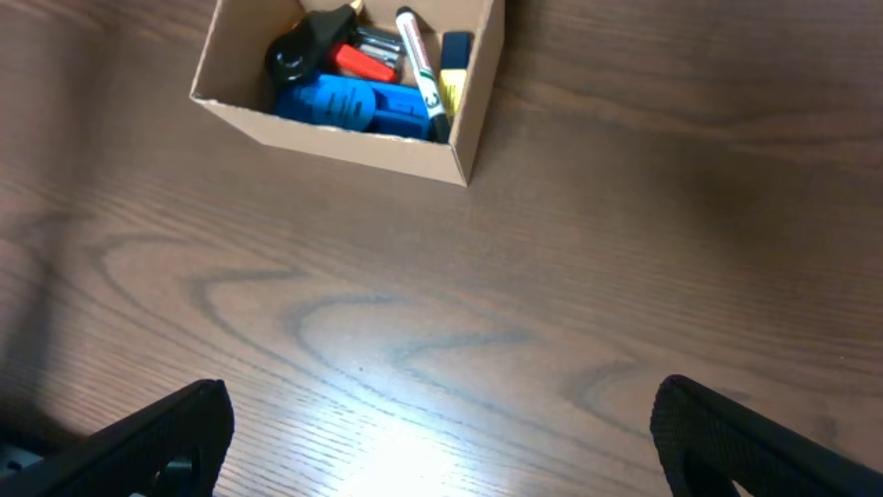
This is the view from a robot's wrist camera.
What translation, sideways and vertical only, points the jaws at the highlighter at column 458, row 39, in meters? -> 0.015 right, 0.074 up
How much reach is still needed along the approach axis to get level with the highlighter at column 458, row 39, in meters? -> 0.339
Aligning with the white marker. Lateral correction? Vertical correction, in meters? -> 0.025 left, 0.078 up
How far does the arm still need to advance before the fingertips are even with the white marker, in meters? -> 0.327
